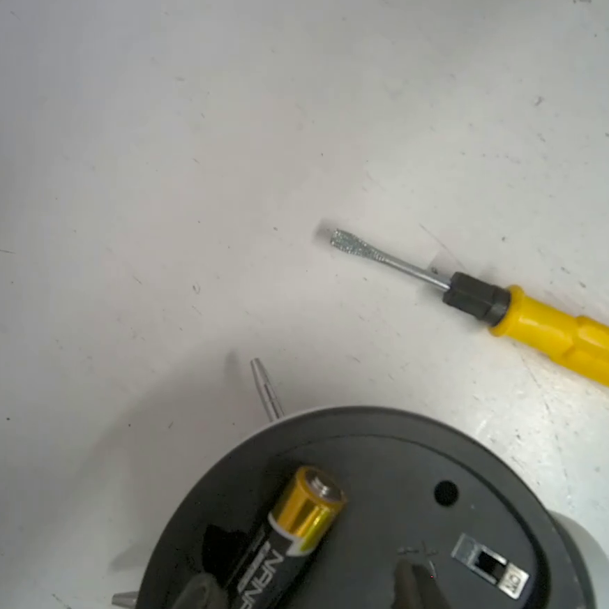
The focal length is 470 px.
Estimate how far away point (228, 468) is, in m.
0.139
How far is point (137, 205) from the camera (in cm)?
17.8
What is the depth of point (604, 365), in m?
0.168
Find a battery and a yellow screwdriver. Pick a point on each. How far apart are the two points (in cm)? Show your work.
Battery: pixel (277, 554), depth ≈ 13.1 cm
Yellow screwdriver: pixel (602, 354), depth ≈ 16.7 cm
Difference across the image ≈ 12.7 cm
Depth difference = 16.7 − 13.1 = 3.6 cm
Total distance = √(difference across the image² + depth difference²) = √(12.7² + 3.6²) = 13.2 cm
